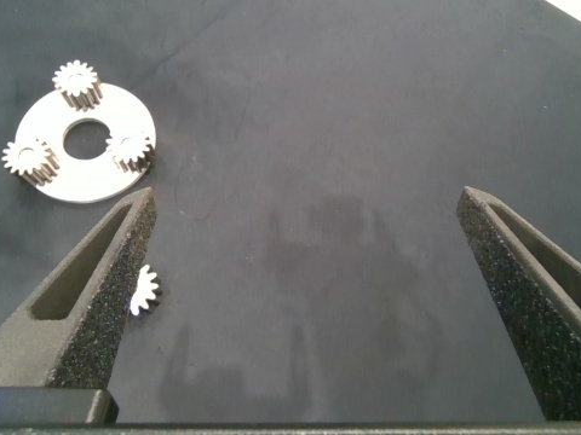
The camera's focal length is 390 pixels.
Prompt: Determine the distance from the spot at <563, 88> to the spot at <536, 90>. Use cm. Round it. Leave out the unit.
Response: 4

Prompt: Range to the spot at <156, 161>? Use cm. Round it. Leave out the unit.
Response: 41

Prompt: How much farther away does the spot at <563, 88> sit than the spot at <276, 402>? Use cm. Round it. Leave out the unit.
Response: 18

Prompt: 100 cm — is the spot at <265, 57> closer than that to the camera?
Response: Yes

